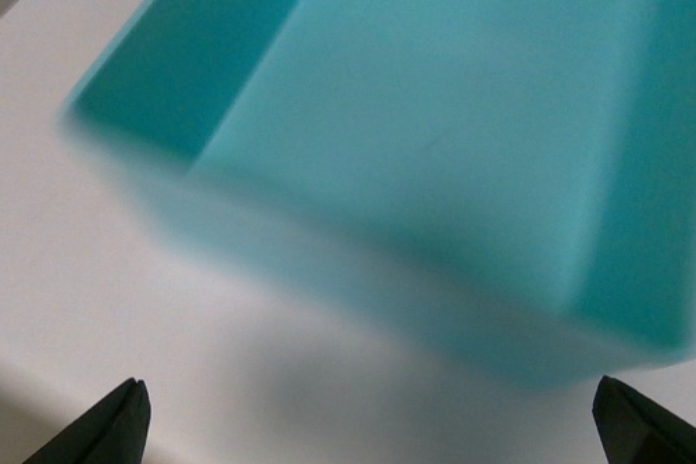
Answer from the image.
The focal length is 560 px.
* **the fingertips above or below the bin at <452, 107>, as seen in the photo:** below
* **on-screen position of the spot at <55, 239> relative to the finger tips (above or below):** above
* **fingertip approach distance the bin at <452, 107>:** 25.8 centimeters
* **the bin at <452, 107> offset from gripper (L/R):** 7.5 centimeters to the right
